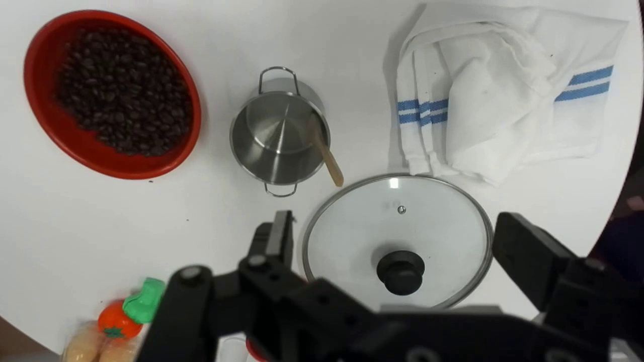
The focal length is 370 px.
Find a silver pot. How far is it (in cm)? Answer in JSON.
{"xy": [275, 154], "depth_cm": 41.9}
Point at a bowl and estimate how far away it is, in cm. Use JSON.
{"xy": [124, 166], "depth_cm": 39.6}
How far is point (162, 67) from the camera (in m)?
0.368
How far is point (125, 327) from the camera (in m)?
0.533
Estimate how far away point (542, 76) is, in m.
0.333
